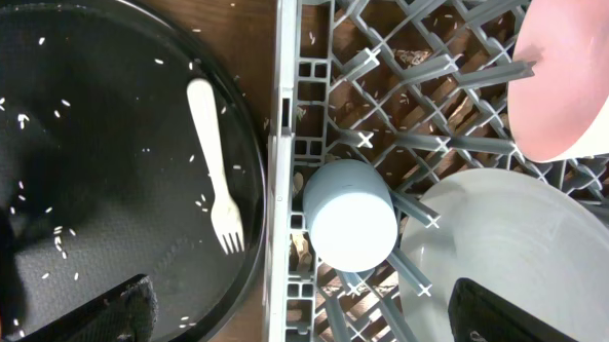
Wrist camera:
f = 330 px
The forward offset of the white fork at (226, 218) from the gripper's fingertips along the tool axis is 19 centimetres.
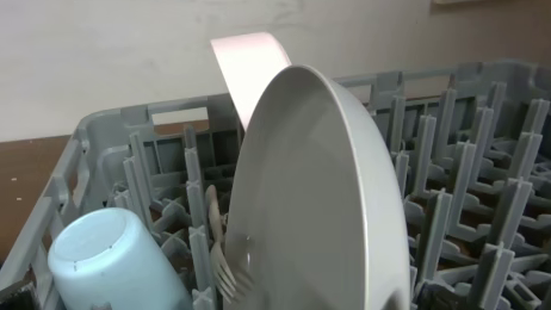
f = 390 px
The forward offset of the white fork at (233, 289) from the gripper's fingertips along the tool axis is 13 centimetres.
